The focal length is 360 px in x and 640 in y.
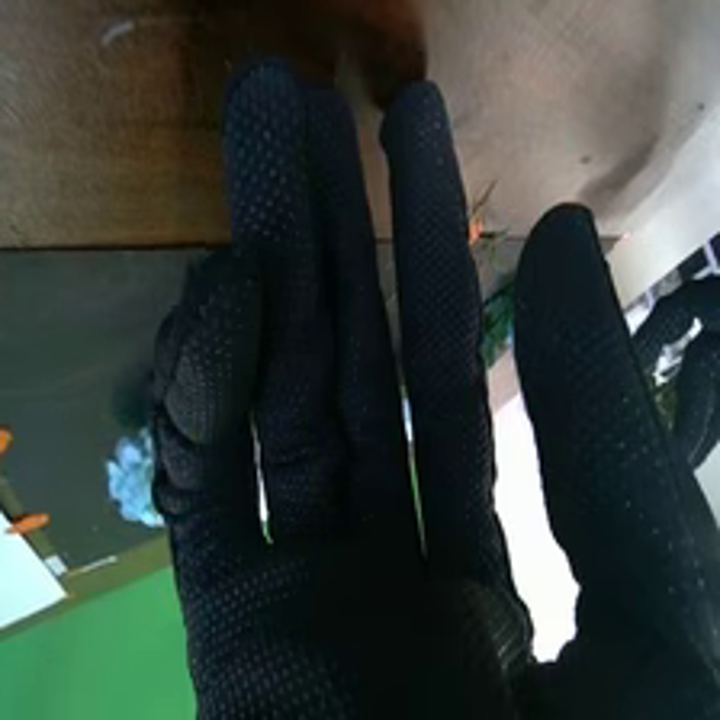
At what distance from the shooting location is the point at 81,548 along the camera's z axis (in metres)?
0.286

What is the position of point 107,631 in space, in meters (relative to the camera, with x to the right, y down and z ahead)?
(-0.752, 0.453, 1.057)

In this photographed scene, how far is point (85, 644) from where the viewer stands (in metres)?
1.024

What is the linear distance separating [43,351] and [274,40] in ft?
0.386

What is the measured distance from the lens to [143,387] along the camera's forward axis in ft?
0.604

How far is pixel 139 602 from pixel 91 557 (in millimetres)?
981

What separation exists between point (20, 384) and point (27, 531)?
123mm

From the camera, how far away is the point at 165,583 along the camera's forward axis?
1.163 m

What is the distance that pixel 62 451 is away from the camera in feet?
0.624

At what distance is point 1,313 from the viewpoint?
123mm

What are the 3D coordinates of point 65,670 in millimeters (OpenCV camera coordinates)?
(-818, 484, 990)

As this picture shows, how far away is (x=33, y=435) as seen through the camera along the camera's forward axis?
0.565ft

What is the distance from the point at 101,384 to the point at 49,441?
4.0 cm

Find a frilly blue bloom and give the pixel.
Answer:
[133, 480]

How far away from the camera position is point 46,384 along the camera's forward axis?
0.153 metres
